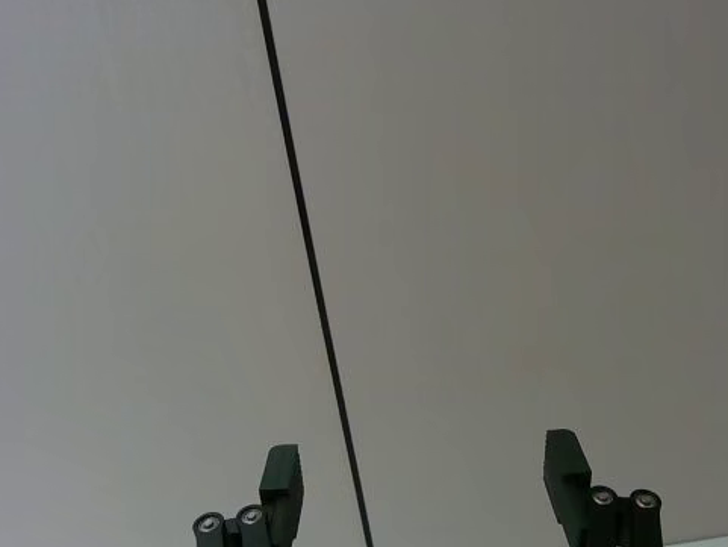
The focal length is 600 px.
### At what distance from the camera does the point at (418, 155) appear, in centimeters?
approx. 29.3 cm

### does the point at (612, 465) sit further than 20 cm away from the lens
yep

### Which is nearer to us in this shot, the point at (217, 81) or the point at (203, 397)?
the point at (217, 81)

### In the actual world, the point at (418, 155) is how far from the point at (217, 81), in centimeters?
approx. 10.2 cm

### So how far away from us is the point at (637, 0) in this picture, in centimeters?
approx. 26.4 cm

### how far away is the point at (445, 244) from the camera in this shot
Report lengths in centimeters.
approx. 30.6 cm

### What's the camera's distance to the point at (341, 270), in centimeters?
approx. 31.5 cm

